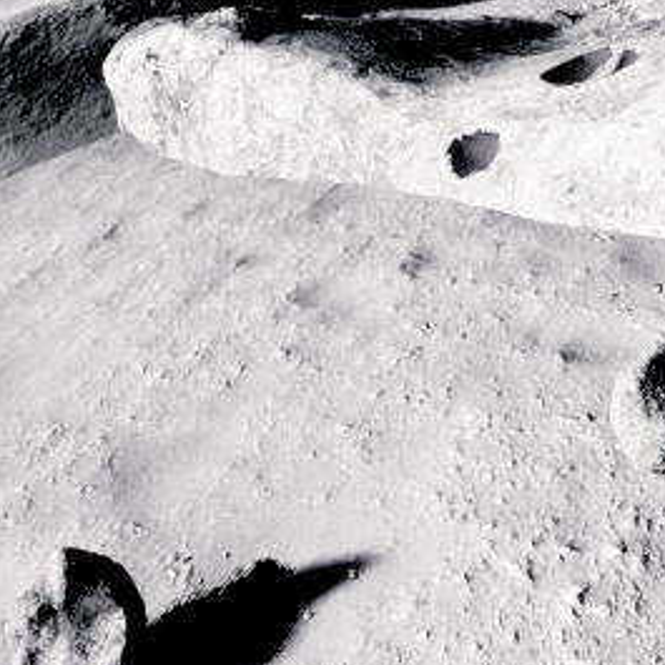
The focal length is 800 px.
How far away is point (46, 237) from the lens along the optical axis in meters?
11.5

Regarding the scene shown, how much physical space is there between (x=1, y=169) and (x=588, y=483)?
1306cm

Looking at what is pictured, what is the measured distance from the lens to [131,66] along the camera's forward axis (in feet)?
42.3

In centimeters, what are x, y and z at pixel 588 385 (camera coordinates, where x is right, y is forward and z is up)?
(160, 486, -32)

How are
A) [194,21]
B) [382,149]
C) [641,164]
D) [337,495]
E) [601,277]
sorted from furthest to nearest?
[194,21] → [382,149] → [641,164] → [601,277] → [337,495]

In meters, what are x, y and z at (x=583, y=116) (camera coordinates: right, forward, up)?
(2.41, 7.25, 2.08)

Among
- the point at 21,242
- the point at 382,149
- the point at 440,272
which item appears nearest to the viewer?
the point at 440,272

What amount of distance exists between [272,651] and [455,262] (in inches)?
153

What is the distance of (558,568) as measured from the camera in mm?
3802

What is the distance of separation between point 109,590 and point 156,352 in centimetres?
347

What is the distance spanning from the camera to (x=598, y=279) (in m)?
5.95

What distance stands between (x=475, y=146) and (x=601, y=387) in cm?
444

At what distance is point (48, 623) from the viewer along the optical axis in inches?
167

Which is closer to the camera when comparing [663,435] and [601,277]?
[663,435]

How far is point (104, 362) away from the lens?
25.2 feet

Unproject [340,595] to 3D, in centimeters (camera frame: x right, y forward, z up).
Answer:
(8, 424, -129)

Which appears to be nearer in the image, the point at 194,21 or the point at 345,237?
the point at 345,237

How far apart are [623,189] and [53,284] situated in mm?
6568

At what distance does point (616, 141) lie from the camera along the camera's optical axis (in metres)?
6.69

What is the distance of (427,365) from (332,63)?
20.9ft

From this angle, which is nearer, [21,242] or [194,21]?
[21,242]

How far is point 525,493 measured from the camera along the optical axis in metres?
4.30

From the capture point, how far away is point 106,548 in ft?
17.7
